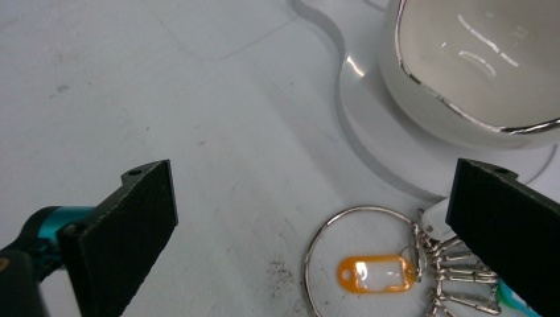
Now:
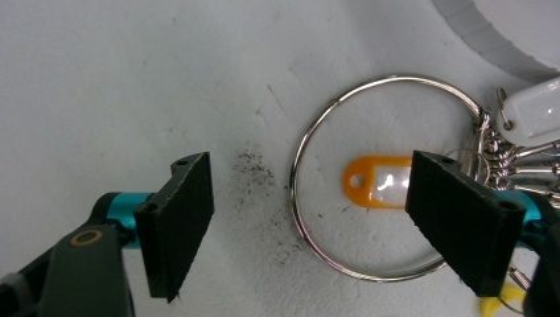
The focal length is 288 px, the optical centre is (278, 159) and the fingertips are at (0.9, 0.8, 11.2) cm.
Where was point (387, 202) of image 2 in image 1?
[371, 289]
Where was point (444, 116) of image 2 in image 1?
[393, 228]
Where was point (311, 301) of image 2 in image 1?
out of view
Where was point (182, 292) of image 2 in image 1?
out of view
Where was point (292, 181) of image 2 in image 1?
[304, 277]
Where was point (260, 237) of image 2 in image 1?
out of view
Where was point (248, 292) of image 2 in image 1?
out of view
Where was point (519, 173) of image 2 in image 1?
[451, 260]
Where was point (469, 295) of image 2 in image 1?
out of view
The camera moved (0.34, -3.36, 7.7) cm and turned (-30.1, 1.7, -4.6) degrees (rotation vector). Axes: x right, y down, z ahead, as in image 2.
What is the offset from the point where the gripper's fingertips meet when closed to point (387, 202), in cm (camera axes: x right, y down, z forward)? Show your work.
Match in image 1: (371, 289)
Lens distortion: small
With the camera's turn undone = (371, 289) rotated by (30.1, -1.7, 4.6) degrees = (350, 135)
Shift in y = 135 − 202 = -67 px
Pixels from centre = 135 − 159 = -24 px
Depth = (focal length × move down − pixels from centre × move ahead) ÷ shift = (288 × (-3.36) − (-24) × 7.7) ÷ (-67) = (-967.68 − (-184.8)) ÷ (-67) = -782.88 ÷ (-67) = 11.7 cm
Right of the camera = (x − centre x) × depth ÷ focal length = (387 − 278) × 11.7 ÷ 288 = 4.4 cm
Down from the camera = (y − centre y) × depth ÷ focal length = (202 − 159) × 11.7 ÷ 288 = 1.7 cm
From the fingertips = (right, down, depth) − fingertips = (4.4, 1.7, 11.7) − (0.9, 0.8, 11.2) = (3.5, 0.9, 0.5) cm
Would the fingertips close on that exact spot? maybe
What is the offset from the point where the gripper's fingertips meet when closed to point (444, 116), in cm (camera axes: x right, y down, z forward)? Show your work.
Match in image 1: (393, 228)
Lens distortion: small
With the camera's turn undone = (393, 228) rotated by (30.1, -1.7, 4.6) degrees = (384, 82)
Shift in x = 384 − 444 = -60 px
Pixels from centre = 384 − 278 = 106 px
Depth = (focal length × move right − pixels from centre × move ahead) ÷ shift = (288 × 0.34 − 106 × 7.7) ÷ (-60) = (97.92 − 816.2) ÷ (-60) = -718.28 ÷ (-60) = 12.0 cm
Right of the camera = (x − centre x) × depth ÷ focal length = (444 − 278) × 12.0 ÷ 288 = 6.9 cm
Down from the camera = (y − centre y) × depth ÷ focal length = (116 − 159) × 12.0 ÷ 288 = -1.8 cm
From the fingertips = (right, down, depth) − fingertips = (6.9, -1.8, 12.0) − (0.9, 0.8, 11.2) = (6.0, -2.6, 0.8) cm
Would the fingertips close on that exact spot? no
